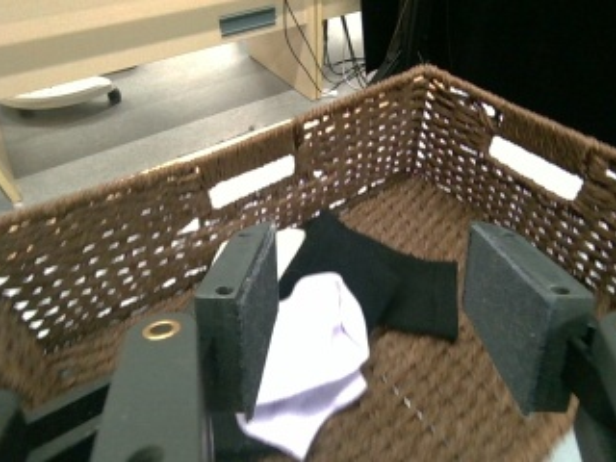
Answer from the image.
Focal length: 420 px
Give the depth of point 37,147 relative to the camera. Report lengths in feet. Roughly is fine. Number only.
5

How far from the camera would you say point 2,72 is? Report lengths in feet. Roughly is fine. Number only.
4

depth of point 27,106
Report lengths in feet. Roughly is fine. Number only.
6

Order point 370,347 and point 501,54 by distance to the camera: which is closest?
point 370,347

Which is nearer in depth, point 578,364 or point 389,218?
point 578,364

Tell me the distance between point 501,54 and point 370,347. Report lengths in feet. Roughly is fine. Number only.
4

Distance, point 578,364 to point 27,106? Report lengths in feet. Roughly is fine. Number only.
7

